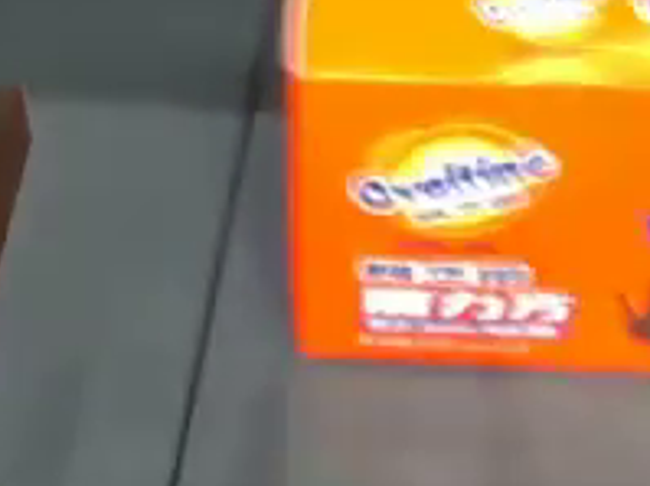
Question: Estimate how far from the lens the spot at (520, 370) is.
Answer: About 10.8 inches

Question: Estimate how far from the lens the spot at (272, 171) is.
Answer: About 12.5 inches

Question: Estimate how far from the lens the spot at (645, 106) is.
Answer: About 7.9 inches

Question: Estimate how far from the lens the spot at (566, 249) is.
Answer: About 9.3 inches

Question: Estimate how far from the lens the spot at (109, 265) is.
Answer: About 11.8 inches

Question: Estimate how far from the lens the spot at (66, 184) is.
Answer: About 12.5 inches

